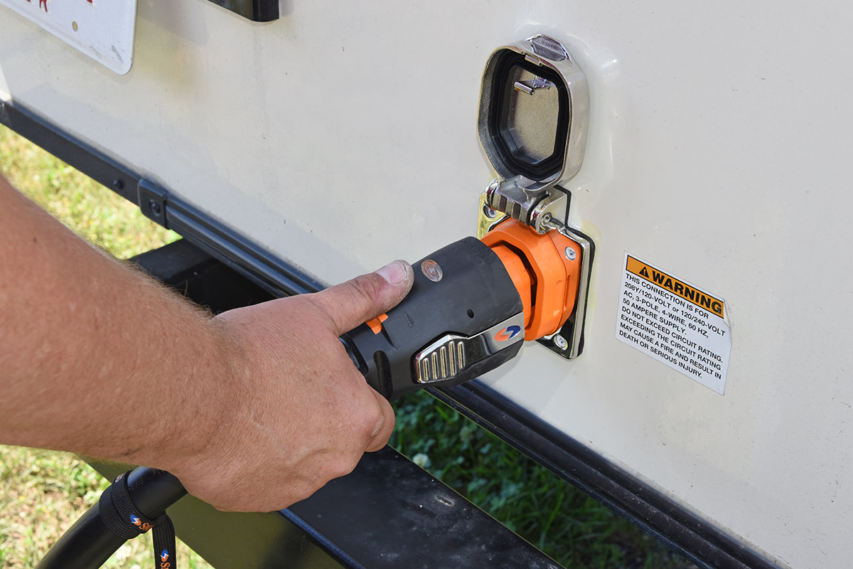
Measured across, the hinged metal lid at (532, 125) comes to 0.06 m.
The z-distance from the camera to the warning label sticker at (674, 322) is 0.74 m.
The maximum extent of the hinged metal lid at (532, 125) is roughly 0.10 m.
